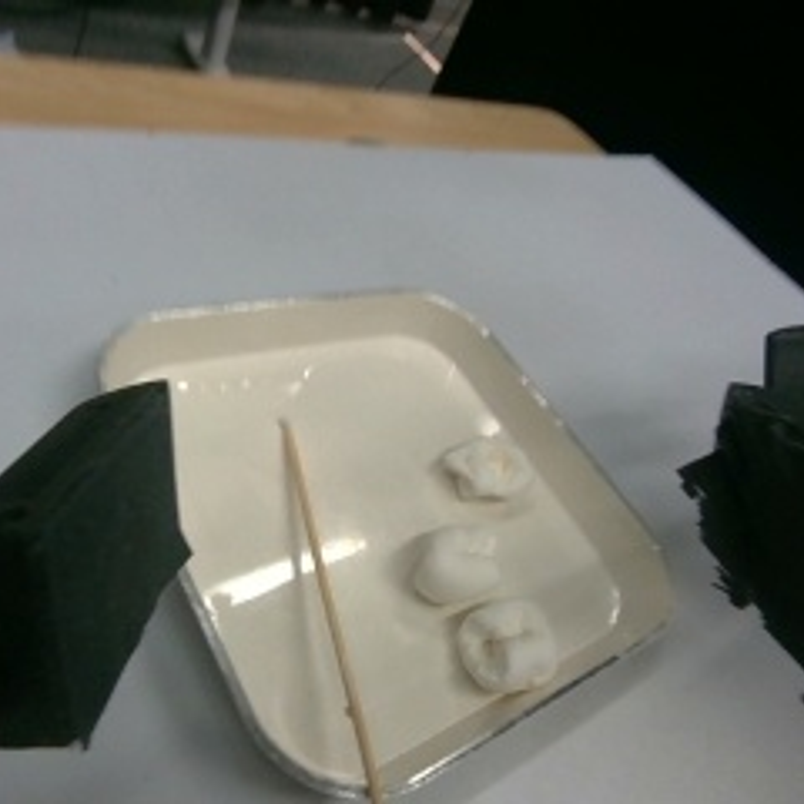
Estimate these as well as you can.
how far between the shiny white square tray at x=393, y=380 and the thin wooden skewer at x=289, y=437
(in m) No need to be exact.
Approx. 0.05 m.

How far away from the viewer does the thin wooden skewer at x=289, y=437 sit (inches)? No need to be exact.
Approx. 9 in.

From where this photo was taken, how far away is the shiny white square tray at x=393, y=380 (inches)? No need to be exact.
Approx. 11 in.

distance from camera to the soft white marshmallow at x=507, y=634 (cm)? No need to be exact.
Approx. 20 cm.

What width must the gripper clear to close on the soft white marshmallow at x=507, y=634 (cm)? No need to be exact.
Approx. 3 cm.

